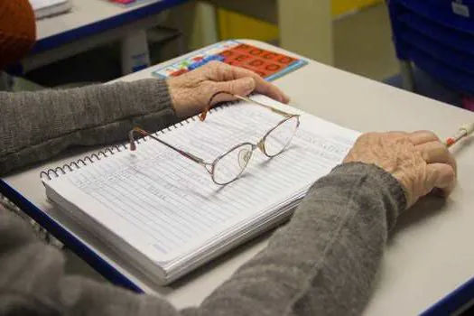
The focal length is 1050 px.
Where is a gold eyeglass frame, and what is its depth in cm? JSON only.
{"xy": [218, 158], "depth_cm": 91.1}
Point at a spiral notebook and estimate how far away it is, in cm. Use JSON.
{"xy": [185, 193], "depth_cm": 90.2}
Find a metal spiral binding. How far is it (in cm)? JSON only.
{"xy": [116, 148], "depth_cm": 99.3}
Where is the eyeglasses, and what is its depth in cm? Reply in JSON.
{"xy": [238, 152], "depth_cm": 94.1}
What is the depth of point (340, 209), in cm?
82.5
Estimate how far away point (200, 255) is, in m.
0.83
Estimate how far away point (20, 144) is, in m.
1.00
